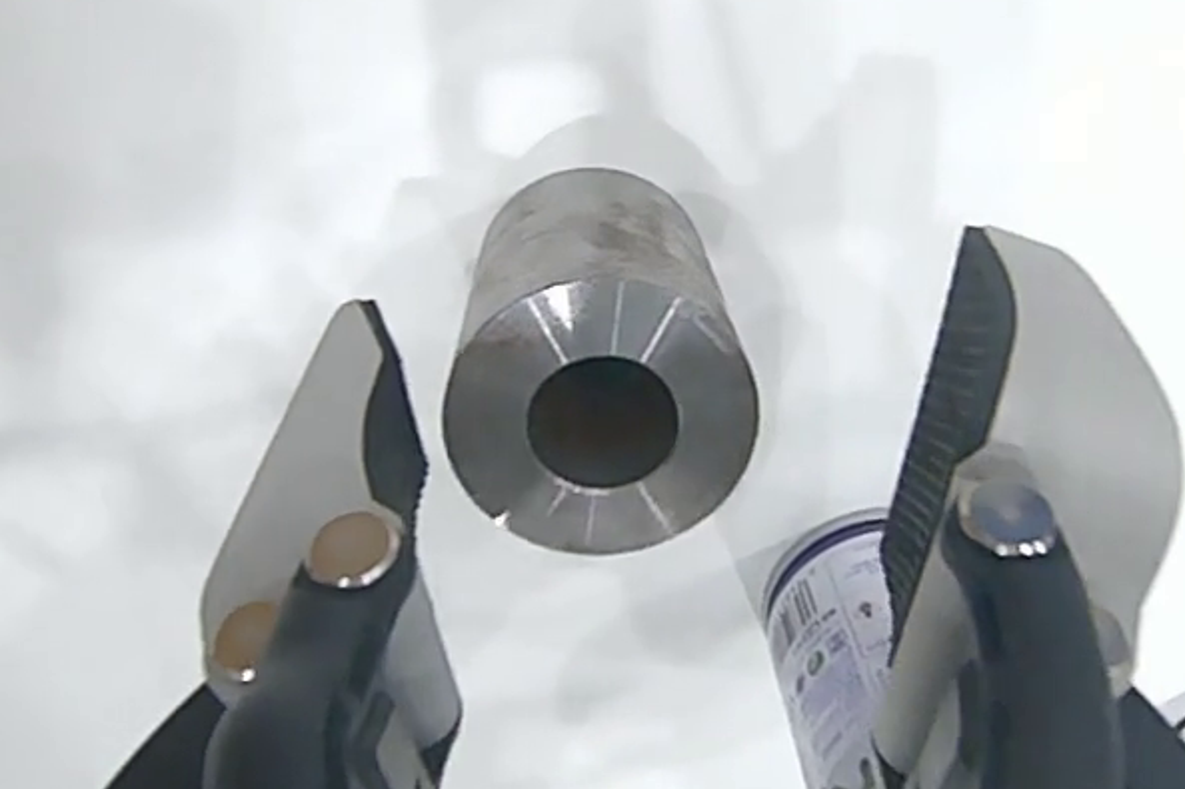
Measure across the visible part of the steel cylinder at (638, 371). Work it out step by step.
Actual span: about 3.6 cm
Opposite edges: (461, 329), (759, 401)
Apparent span = sqrt((759 - 461)^2 + (401 - 329)^2) = 307 px
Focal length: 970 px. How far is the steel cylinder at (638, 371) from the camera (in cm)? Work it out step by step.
Depth = focal length * actual span / apparent span = 970 * 3.6 / 307 = 11.4 cm
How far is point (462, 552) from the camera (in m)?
0.180
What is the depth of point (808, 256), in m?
0.165
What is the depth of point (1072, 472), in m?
0.091
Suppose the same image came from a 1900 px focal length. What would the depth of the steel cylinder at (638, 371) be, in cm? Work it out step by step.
Depth = focal length * actual span / apparent span = 1900 * 3.6 / 307 = 22.3 cm
